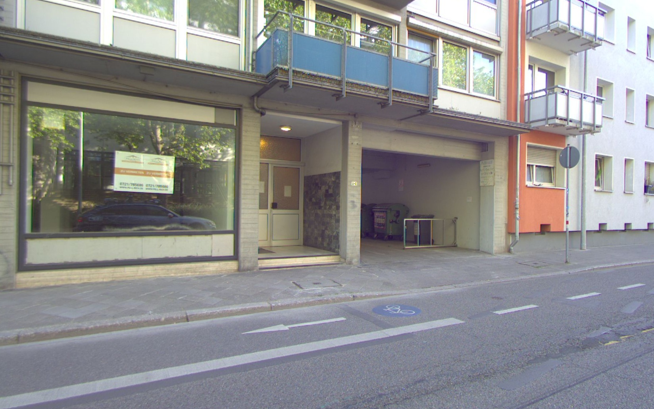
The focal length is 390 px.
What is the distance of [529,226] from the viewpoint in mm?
12448

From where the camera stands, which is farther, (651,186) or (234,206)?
(651,186)

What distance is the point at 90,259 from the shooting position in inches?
280

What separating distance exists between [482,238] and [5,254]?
1154cm

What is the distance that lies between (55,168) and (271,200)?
5.99 m

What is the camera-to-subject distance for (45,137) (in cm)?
1105

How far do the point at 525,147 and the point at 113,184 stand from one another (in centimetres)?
1200

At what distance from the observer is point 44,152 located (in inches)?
435

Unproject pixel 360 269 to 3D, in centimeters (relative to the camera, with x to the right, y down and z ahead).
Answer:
(75, 138, 860)

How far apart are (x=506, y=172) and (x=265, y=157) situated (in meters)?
7.48

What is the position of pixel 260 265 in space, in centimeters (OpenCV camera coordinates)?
(-142, 127, 851)

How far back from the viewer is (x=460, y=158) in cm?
1325

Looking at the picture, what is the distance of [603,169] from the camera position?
1485 centimetres

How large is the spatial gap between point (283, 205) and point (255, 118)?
351cm

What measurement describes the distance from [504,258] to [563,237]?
15.6ft

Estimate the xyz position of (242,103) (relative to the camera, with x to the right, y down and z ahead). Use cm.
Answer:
(-175, -201, 824)

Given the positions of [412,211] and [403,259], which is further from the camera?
[412,211]

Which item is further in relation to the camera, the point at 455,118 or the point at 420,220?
the point at 420,220

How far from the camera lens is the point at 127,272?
737cm

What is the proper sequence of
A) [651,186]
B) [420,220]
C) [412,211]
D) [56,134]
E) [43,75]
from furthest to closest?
[651,186]
[412,211]
[420,220]
[56,134]
[43,75]

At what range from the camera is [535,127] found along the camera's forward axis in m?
12.6

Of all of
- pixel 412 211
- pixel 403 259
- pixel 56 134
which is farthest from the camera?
pixel 412 211

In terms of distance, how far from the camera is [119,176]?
7354 millimetres
